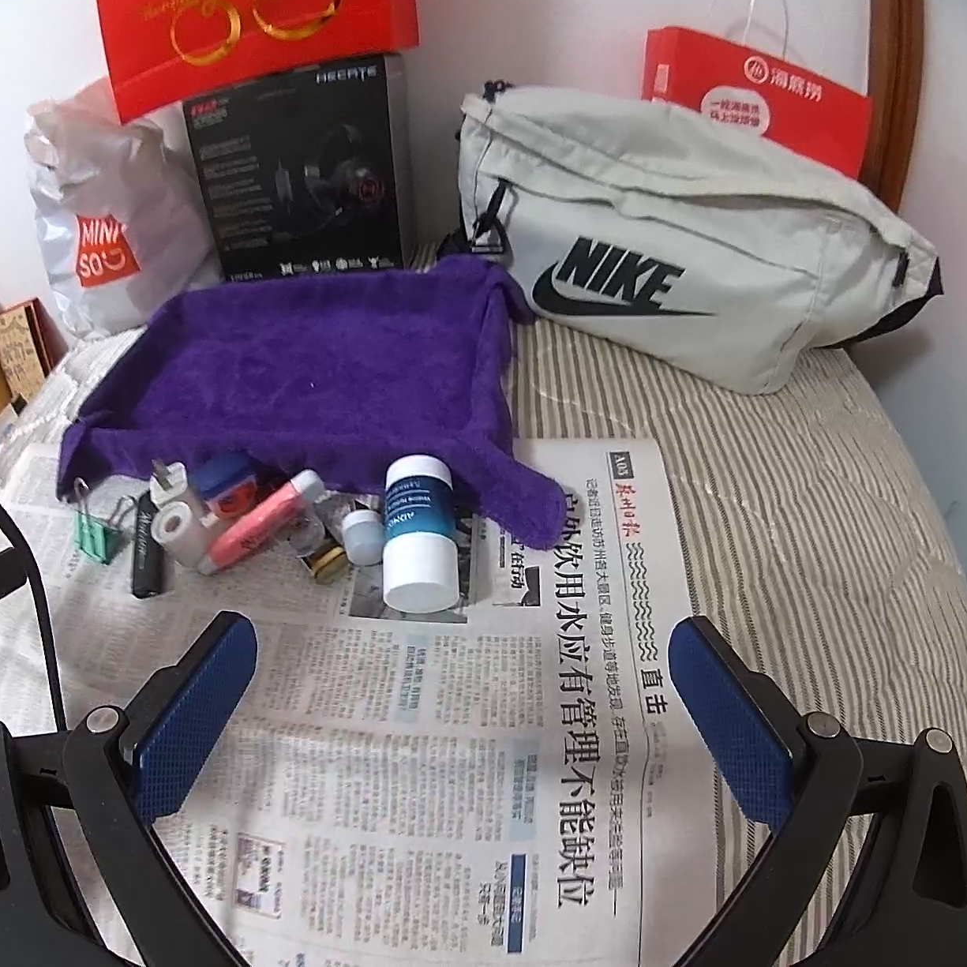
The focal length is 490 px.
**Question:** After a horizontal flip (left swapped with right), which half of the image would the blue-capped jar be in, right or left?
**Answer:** right

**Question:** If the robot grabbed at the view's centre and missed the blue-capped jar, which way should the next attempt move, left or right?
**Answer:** left

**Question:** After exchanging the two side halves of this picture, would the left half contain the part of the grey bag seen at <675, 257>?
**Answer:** yes

